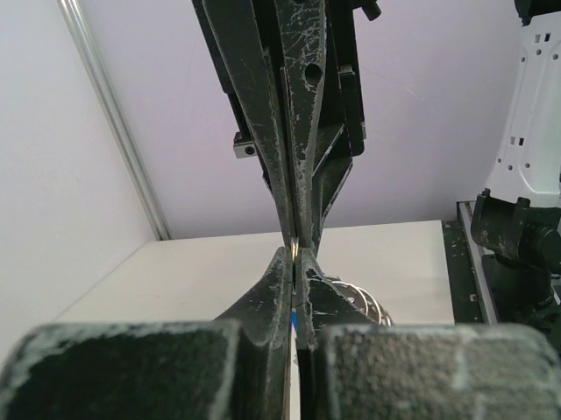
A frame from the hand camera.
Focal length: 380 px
The distance between the camera and point <513, 50> comes out to 62 centimeters.
Seen from the camera, point <278, 315> lies at a depth of 8 centimeters.
Going straight from point <278, 315> to point <169, 59> covers 84 centimeters.
From where the picture was taken, point <213, 105> is about 83 centimeters away.
The depth of point <169, 59> is 81 centimeters.
Measured from the camera, point <84, 250> is 80 centimeters away.
The vector from point <84, 250> to point <409, 320> has a length of 66 centimeters.
